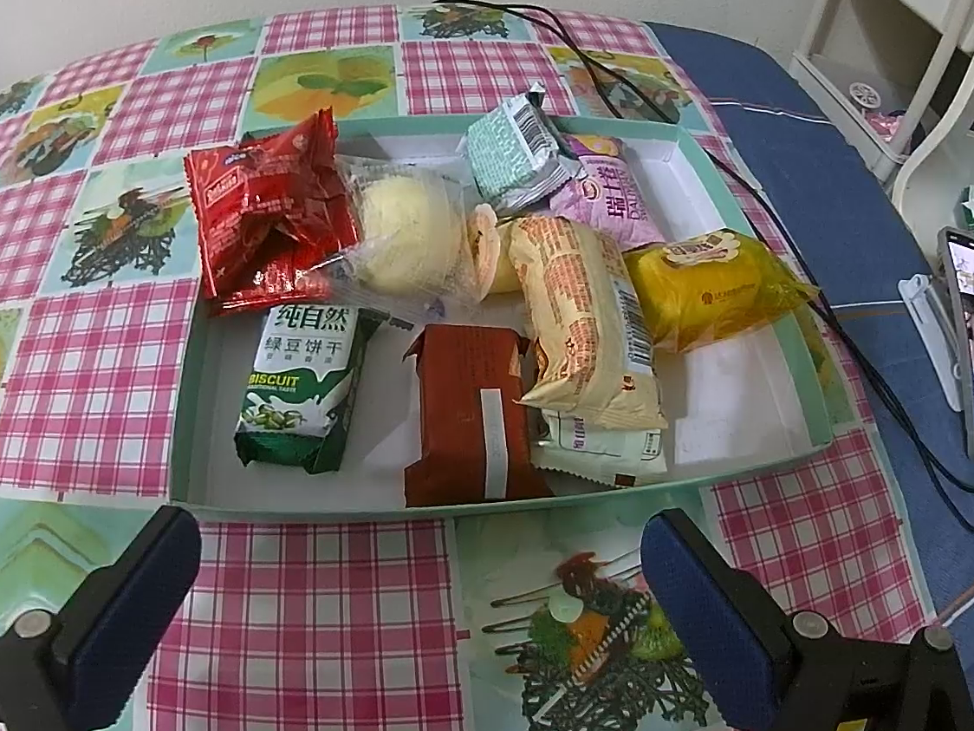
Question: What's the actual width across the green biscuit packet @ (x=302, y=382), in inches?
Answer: 1.7

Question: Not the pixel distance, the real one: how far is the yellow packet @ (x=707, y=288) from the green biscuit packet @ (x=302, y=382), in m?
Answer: 0.179

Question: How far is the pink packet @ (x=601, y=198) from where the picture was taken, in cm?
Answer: 24.7

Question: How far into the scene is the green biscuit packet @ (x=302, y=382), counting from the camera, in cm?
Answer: 20.9

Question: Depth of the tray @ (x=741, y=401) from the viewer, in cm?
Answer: 22.8

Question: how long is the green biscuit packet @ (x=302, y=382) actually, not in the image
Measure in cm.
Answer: 7.1

